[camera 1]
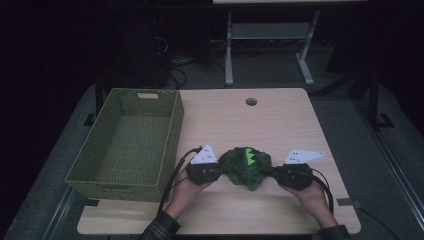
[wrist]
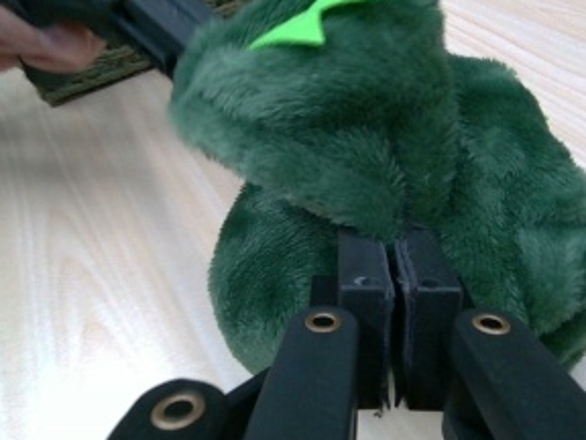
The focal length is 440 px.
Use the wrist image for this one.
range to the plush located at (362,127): 0.09 m
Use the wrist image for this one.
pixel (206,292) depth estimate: 0.20 m
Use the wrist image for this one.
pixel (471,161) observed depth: 0.10 m
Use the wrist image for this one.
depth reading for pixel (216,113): 0.12 m
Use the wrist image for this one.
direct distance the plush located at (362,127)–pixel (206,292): 0.13 m
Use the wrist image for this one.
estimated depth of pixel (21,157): 0.29 m
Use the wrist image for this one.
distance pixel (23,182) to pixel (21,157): 0.03 m
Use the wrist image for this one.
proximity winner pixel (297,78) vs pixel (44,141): Pixel (297,78)
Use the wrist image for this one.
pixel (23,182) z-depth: 0.28 m
